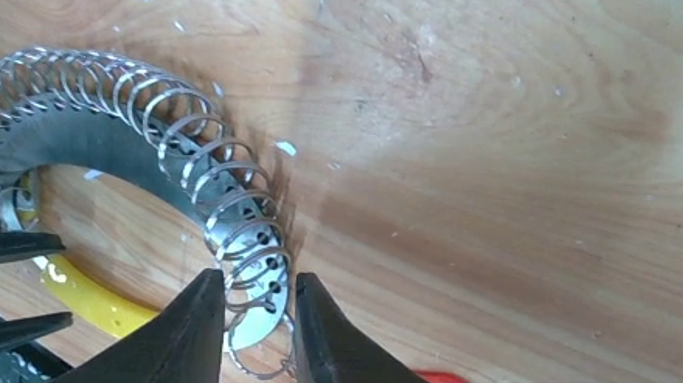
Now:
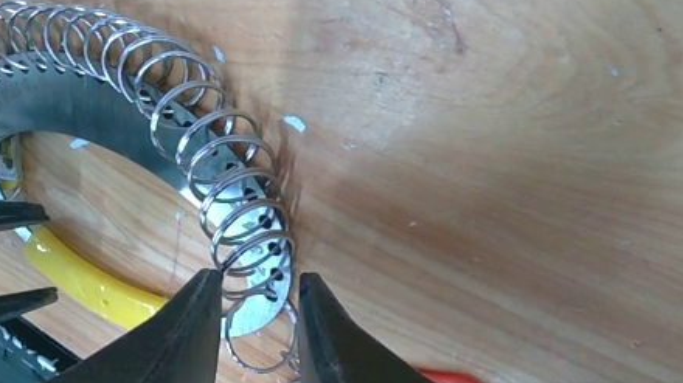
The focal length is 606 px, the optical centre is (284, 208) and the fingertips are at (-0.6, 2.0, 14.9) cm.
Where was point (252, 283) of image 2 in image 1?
[252, 296]
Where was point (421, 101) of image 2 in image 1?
[396, 124]
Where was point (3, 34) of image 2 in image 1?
[25, 78]
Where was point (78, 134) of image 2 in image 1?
[92, 165]
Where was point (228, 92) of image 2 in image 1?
[227, 123]
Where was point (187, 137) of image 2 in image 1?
[191, 164]
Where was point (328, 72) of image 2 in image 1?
[314, 101]
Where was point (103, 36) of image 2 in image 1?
[114, 77]
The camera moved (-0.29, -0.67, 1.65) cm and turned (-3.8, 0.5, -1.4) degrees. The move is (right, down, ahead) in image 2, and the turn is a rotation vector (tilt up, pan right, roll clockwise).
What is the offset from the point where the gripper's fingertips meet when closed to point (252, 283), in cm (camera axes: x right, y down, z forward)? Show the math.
In image 1: (252, 296)
Lens distortion: small
With the camera's turn undone = (252, 296) rotated by (3.8, -0.5, 1.4) degrees = (245, 254)
Shift in y = 254 - 283 = -29 px
Pixels from centre = 254 - 208 = 46 px
Depth = (focal length * move down - pixels from centre * move ahead) / shift = (606 * (-0.67) - 46 * 1.65) / (-29) = (-406.02 - 75.9) / (-29) = -481.92 / (-29) = 16.6 cm
Right of the camera = (x - centre x) * depth / focal length = (252 - 284) * 16.6 / 606 = -0.9 cm
Down from the camera = (y - centre y) * depth / focal length = (283 - 208) * 16.6 / 606 = 2.1 cm
Offset = (right, down, depth) - fingertips = (-0.9, 2.1, 16.6) - (-0.6, 2.0, 14.9) = (-0.3, 0.1, 1.7) cm
Between the fingers? maybe
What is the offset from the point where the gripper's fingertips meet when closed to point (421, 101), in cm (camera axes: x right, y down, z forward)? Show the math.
In image 1: (396, 124)
Lens distortion: small
With the camera's turn undone = (396, 124) rotated by (3.8, -0.5, 1.4) degrees = (394, 86)
Shift in x = 394 - 421 = -27 px
Pixels from centre = 394 - 284 = 110 px
Depth = (focal length * move right - pixels from centre * move ahead) / shift = (606 * (-0.29) - 110 * 1.65) / (-27) = (-175.74 - 181.5) / (-27) = -357.24 / (-27) = 13.2 cm
Right of the camera = (x - centre x) * depth / focal length = (421 - 284) * 13.2 / 606 = 3.0 cm
Down from the camera = (y - centre y) * depth / focal length = (101 - 208) * 13.2 / 606 = -2.3 cm
Offset = (right, down, depth) - fingertips = (3.0, -2.3, 13.2) - (-0.6, 2.0, 14.9) = (3.6, -4.3, -1.7) cm
Between the fingers? no
